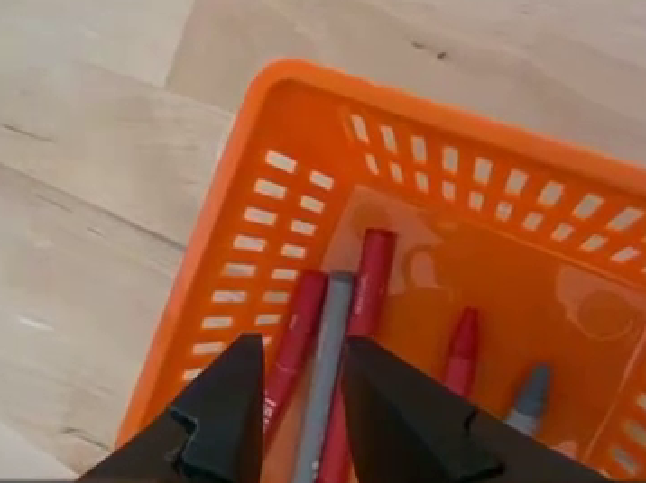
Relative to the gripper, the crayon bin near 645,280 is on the right.
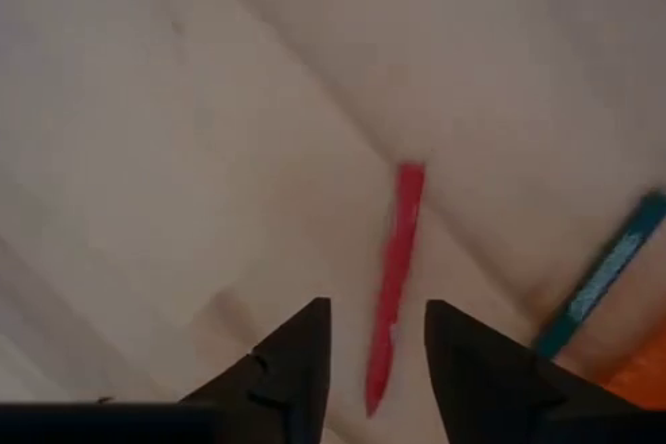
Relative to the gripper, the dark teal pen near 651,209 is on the right.
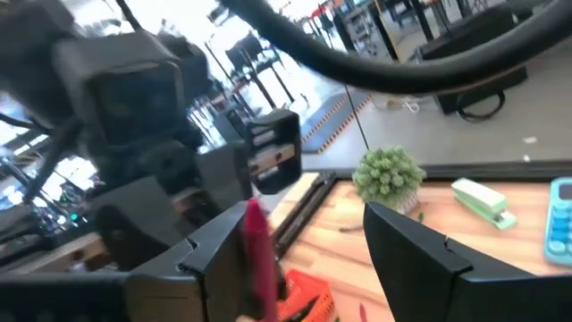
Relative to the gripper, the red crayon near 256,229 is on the left.
